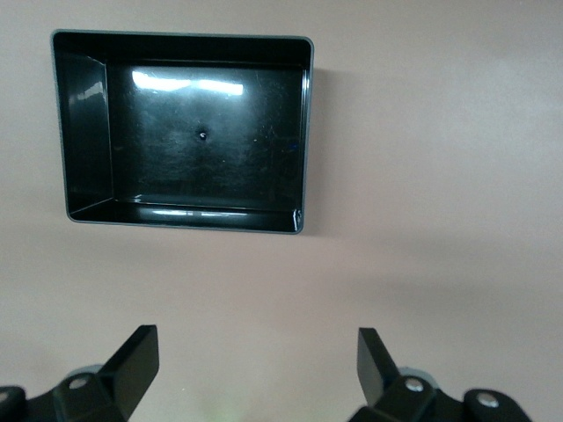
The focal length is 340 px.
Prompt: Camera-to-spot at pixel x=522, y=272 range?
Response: Roughly 53.9 centimetres from the viewpoint.

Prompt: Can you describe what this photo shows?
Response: An empty, dark rectangular tray with a glossy finish sits on a plain, pale beige surface. The two black fingers of a gripper come in from the bottom edge, one on the left and one on the right.

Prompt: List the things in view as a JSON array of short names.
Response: ["tray", "left gripper finger", "right gripper finger", "table surface"]

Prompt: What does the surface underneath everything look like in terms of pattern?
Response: Plain, with no pattern

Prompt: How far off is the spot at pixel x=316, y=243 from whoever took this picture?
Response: I'd estimate 54.8 centimetres.

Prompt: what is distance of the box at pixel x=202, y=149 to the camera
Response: 52.8 centimetres from the camera.

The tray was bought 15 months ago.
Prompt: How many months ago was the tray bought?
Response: The tray was bought 15 months ago.

